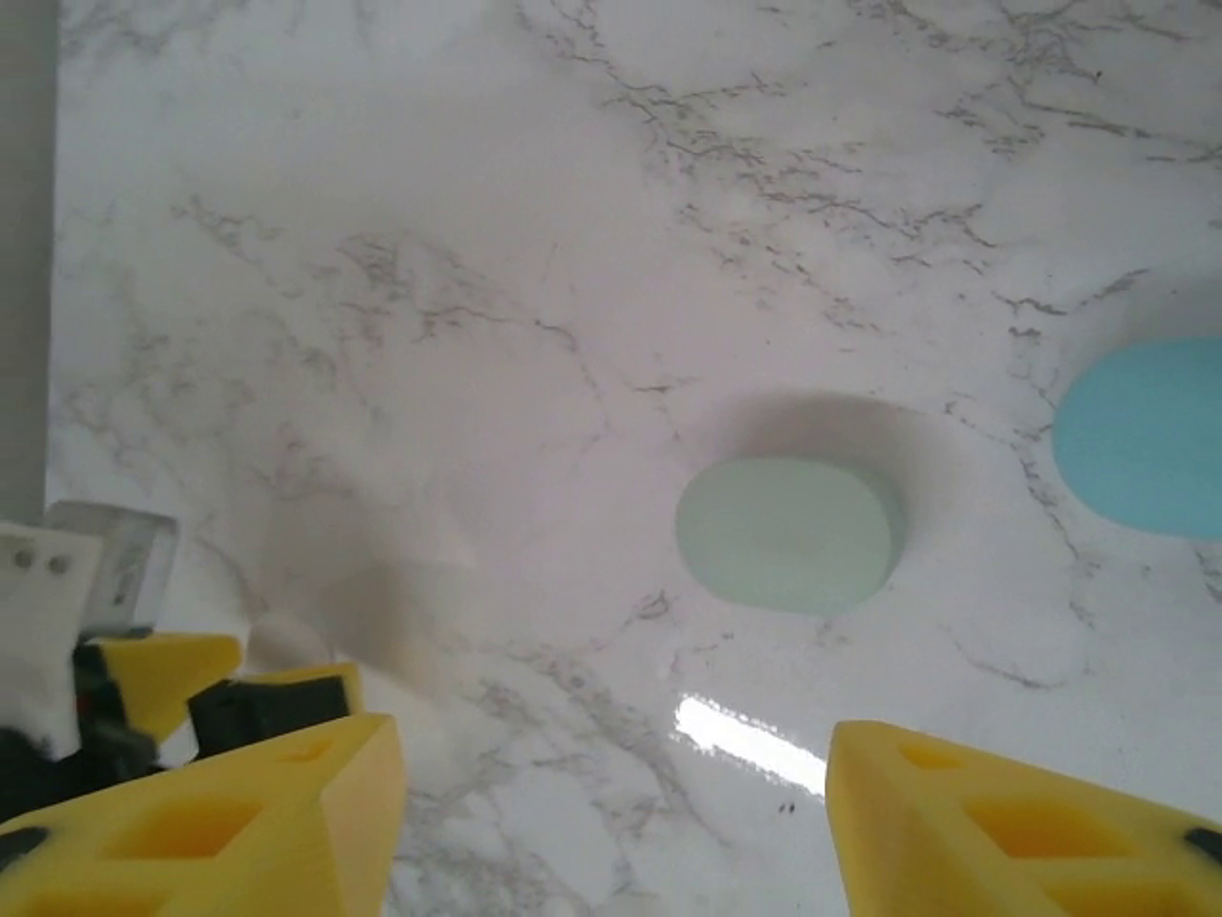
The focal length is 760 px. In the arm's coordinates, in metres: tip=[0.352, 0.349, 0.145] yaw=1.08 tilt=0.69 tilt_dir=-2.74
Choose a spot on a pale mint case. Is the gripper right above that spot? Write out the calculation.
Pale mint case: at (789, 532)
Where the gripper would land: (864, 590)
Offset right in the image: about -0.020 m
Offset up in the image: about 0.013 m
Image right, in the arm's axes = (cos(yaw), sin(yaw)) = (cos(1.08), sin(1.08)) = (0.471, 0.882)
Image up, in the arm's axes = (-sin(yaw), cos(yaw)) = (-0.882, 0.471)
Move = offset right * image right + offset up * image up = -0.020 * (0.471, 0.882) + 0.013 * (-0.882, 0.471) = (-0.021, -0.012) m
New position = tip + move = (0.352, 0.349) + (-0.021, -0.012) = (0.331, 0.337) m
Length of the move = sqrt((-0.021)^2 + (-0.012)^2) = 0.024 m
Lined up (within 0.02 m)? 0.024 >= 0.02, so no
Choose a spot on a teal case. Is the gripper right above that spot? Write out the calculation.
Teal case: at (1142, 436)
Where the gripper would land: (864, 590)
Offset right in the image: about 0.056 m
Offset up in the image: about 0.039 m
Image right, in the arm's axes = (cos(yaw), sin(yaw)) = (cos(1.08), sin(1.08)) = (0.471, 0.882)
Image up, in the arm's axes = (-sin(yaw), cos(yaw)) = (-0.882, 0.471)
Move = offset right * image right + offset up * image up = 0.056 * (0.471, 0.882) + 0.039 * (-0.882, 0.471) = (-0.008, 0.068) m
New position = tip + move = (0.352, 0.349) + (-0.008, 0.068) = (0.344, 0.417) m
Length of the move = sqrt((-0.008)^2 + 0.068^2) = 0.068 m
Lined up (within 0.02 m)? 0.068 >= 0.02, so no
